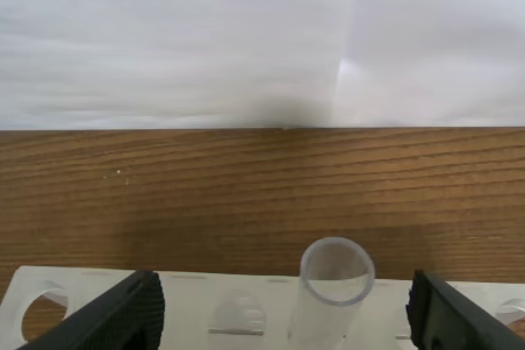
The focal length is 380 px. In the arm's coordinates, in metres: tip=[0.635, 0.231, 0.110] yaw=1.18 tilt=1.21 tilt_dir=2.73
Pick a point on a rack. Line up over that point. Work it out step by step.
Rack: pixel (215, 311)
Going straight down, the gripper lands at: (290, 316)
Gap right in the image ~ -0.024 m
Gap up in the image ~ 0.001 m
Image right, in the arm's axes = (cos(yaw), sin(yaw)) = (cos(1.18), sin(1.18)) = (0.381, 0.925)
Image up, in the arm's axes = (-sin(yaw), cos(yaw)) = (-0.925, 0.381)
Move = gap right * image right + gap up * image up = -0.024 * (0.381, 0.925) + 0.001 * (-0.925, 0.381) = (-0.010, -0.022) m
New position = tip + move = (0.635, 0.231) + (-0.010, -0.022) = (0.625, 0.209) m
Distance to move = sqrt((-0.010)**2 + (-0.022)**2) = 0.024 m
Lined up already (within 0.02 m)? 0.024 >= 0.02, so no
